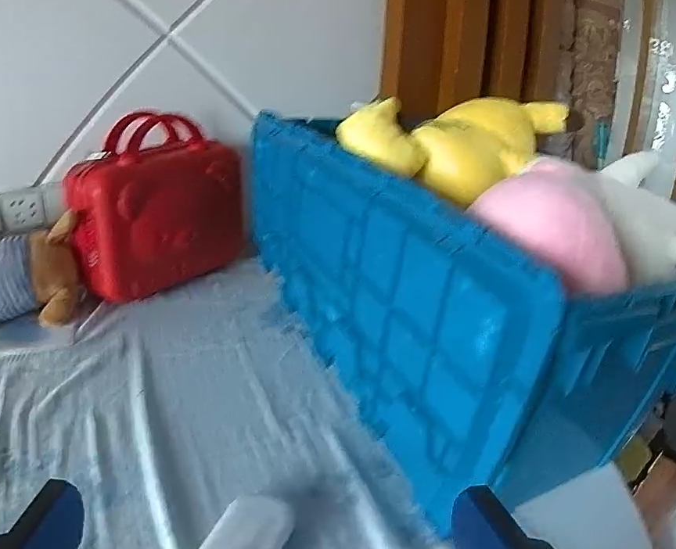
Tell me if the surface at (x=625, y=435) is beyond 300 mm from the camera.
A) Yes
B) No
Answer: A)
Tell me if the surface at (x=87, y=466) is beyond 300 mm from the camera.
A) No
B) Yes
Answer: B)
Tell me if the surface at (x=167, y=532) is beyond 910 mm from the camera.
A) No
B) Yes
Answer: A)
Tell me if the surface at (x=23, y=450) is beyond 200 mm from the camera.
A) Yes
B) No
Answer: A)
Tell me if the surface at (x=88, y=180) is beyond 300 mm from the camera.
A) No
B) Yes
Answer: B)
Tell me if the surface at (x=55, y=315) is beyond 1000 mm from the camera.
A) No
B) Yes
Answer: A)
